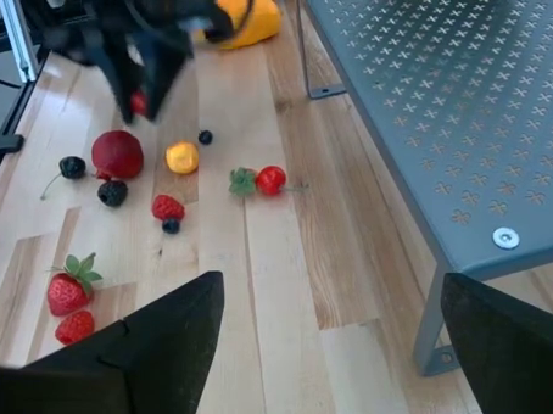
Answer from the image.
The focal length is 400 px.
how much sideways and how much vertical for the gripper to target the small red fruit near x=74, y=329
=> left 0.172 m, down 0.118 m
how far forward must the claw go to be level with the small red fruit near x=74, y=329
=> 0.143 m
